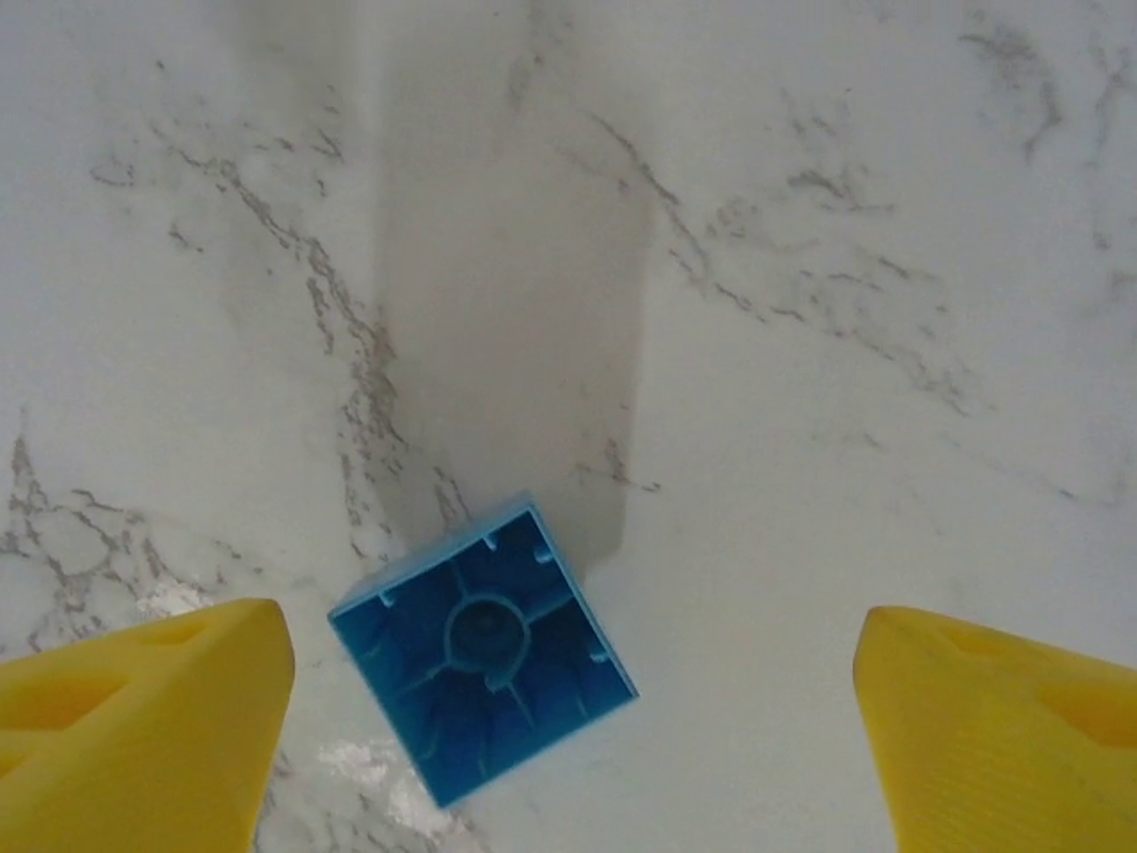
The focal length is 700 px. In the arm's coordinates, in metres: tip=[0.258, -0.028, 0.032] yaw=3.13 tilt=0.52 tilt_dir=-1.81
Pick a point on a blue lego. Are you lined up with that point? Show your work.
Blue lego: pixel (484, 649)
Where the gripper would land: (568, 628)
Error right in the image: about -0.013 m
Error up in the image: about -0.003 m
Image right, in the arm's axes = (cos(yaw), sin(yaw)) = (cos(3.13), sin(3.13)) = (-1.000, 0.012)
Image up, in the arm's axes = (-sin(yaw), cos(yaw)) = (-0.012, -1.000)
Move = error right * image right + error up * image up = -0.013 * (-1.000, 0.012) + (-0.003) * (-0.012, -1.000) = (0.013, 0.003) m
Target = tip + move = (0.258, -0.028) + (0.013, 0.003) = (0.271, -0.025) m
Distance to move = sqrt(0.013^2 + 0.003^2) = 0.013 m
Lined up (within 0.02 m)? 0.013 < 0.02, so yes
